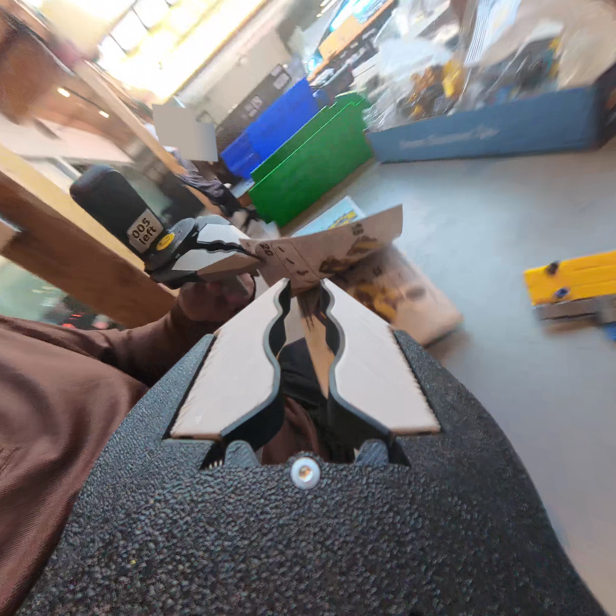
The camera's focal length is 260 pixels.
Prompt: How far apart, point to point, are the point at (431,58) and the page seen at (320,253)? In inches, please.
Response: 13.8 in

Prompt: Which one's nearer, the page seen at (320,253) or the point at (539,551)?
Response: The point at (539,551)

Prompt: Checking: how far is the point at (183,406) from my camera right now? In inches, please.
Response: 2.7 in

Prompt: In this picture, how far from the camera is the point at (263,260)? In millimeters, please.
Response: 215 mm

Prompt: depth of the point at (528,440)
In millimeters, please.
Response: 136 mm

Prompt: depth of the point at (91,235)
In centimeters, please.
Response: 69.4 cm

